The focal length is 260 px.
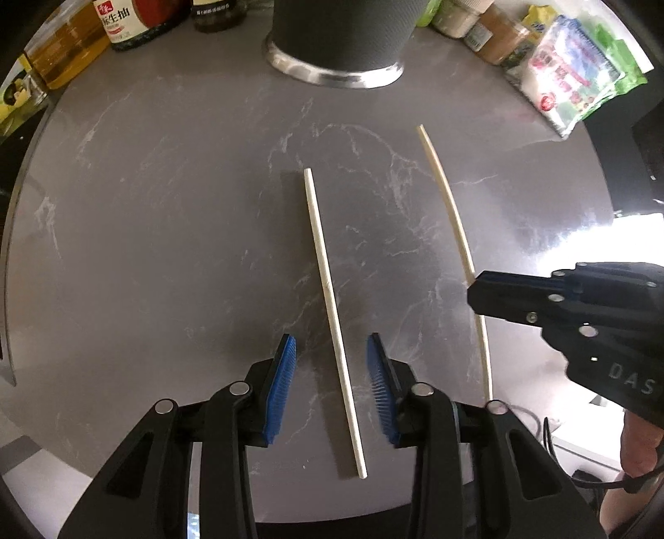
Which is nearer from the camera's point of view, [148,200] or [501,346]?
[148,200]

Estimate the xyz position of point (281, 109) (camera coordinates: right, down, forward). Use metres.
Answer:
(-0.033, -0.106, 0.135)

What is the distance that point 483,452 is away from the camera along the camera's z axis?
0.053 meters

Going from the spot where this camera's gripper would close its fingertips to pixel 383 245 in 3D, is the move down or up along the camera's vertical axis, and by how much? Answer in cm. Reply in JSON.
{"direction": "up", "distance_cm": 5.2}

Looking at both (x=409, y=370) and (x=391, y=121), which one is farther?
(x=391, y=121)

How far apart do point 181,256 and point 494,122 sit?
0.271 m

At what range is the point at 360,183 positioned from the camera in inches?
5.44

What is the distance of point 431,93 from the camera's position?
160 mm

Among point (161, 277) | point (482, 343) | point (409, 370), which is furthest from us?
point (482, 343)

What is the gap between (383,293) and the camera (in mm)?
134

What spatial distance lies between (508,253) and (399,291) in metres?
0.098

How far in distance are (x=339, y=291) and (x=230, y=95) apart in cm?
14.7

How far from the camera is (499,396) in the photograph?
14.3 cm

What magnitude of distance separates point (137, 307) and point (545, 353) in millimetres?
295

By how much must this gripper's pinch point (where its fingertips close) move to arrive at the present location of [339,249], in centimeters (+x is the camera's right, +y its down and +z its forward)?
(0.3, -4.9, 0.1)

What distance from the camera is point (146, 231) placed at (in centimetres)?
11.3

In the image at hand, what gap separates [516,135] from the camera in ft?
0.581

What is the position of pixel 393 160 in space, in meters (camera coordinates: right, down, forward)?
(0.037, -0.072, 0.144)

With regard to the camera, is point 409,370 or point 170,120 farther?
point 170,120

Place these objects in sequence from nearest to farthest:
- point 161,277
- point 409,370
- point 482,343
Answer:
point 409,370
point 161,277
point 482,343

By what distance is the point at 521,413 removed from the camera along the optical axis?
14.6cm

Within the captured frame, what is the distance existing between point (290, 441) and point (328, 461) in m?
0.026

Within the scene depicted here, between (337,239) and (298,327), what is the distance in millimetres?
49

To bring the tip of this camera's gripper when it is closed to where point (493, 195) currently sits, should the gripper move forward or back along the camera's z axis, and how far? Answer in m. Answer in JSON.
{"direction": "forward", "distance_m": 0.027}

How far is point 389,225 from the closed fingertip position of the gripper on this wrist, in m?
0.071

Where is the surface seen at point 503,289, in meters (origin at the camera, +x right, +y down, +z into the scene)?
(0.078, 0.006, 0.099)

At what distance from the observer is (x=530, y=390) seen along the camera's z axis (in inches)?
5.91
